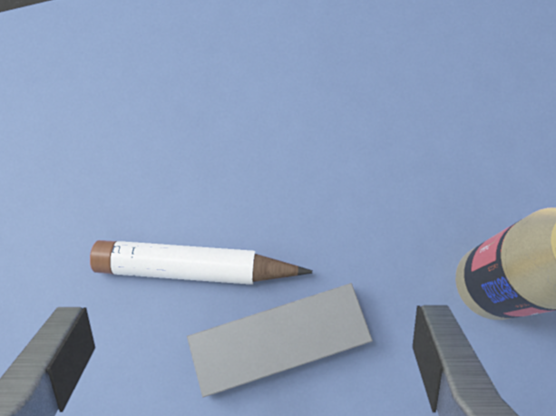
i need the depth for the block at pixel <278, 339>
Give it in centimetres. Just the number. 26.9
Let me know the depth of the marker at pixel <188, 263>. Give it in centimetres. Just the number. 28.0
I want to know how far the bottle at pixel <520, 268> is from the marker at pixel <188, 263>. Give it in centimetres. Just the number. 16.5
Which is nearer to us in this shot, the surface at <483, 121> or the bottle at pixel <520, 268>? bottle at pixel <520, 268>
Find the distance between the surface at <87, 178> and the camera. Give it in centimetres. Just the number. 31.6
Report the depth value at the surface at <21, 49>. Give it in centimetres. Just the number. 34.3
